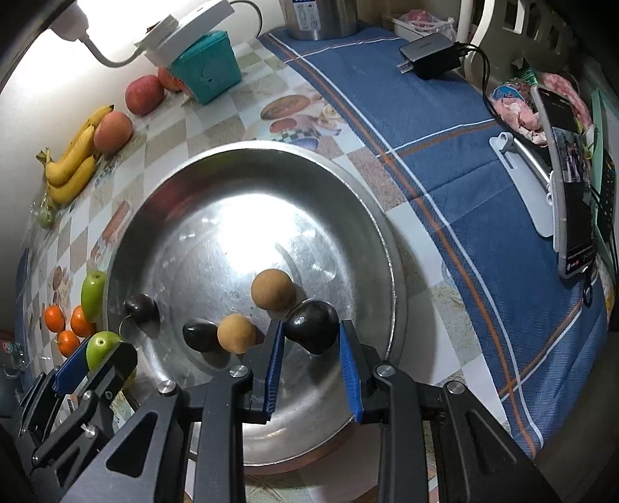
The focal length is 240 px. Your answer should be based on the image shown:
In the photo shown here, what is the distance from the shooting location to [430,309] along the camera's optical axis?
0.463 feet

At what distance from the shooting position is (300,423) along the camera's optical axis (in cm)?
12.8

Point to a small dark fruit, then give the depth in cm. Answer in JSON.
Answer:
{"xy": [312, 325], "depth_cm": 11.5}

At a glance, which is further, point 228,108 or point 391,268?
point 228,108

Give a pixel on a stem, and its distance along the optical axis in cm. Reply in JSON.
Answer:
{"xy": [123, 320], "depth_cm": 16.0}

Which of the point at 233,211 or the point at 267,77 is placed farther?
the point at 267,77

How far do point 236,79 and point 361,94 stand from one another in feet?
0.565

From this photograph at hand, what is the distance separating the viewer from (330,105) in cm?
19.7

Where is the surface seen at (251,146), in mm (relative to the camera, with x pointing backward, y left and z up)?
(-158, 42, 90)

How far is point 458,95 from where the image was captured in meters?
0.185

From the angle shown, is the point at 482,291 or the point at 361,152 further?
the point at 361,152

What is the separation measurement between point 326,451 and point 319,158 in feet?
0.587

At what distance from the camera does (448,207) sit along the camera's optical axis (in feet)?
0.514

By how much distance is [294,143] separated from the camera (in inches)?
7.54

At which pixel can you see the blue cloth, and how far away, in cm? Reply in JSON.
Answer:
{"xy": [445, 135], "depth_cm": 17.3}

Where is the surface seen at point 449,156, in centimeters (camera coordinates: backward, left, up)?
(-16.7, -12.5, 9.7)

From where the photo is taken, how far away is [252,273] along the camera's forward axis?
170 mm

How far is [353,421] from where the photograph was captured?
104 mm

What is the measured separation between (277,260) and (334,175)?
0.071m

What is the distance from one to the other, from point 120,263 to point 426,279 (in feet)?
0.818
